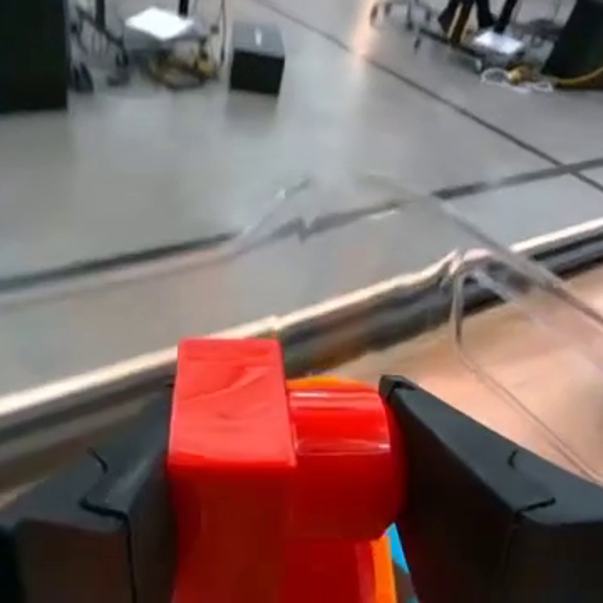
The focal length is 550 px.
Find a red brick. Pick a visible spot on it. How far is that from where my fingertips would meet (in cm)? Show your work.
Where the fingertips would meet: at (286, 402), depth ≈ 11.0 cm
Red brick: at (257, 439), depth ≈ 8.1 cm
Forward = object depth - fingertip depth = 8.1 - 11.0 = -2.9 cm
Right of the fingertips ≈ -0.7 cm
Down from the fingertips ≈ 0.1 cm
Straight-line distance = √(forward² + right² + down²) = √((-2.9)² + (-0.7)² + 0.1²) = 3.0 cm
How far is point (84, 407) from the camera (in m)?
0.20
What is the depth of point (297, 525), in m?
0.09
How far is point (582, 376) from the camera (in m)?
0.28
